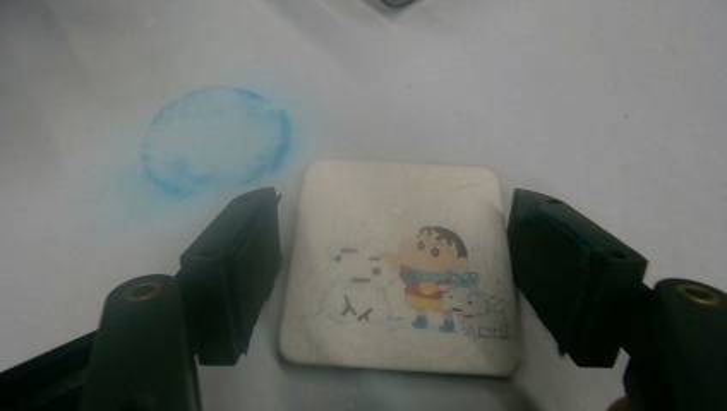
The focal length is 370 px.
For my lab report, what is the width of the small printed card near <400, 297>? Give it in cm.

roughly 5.2 centimetres

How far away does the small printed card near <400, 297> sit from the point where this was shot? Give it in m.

It's 0.095 metres away.

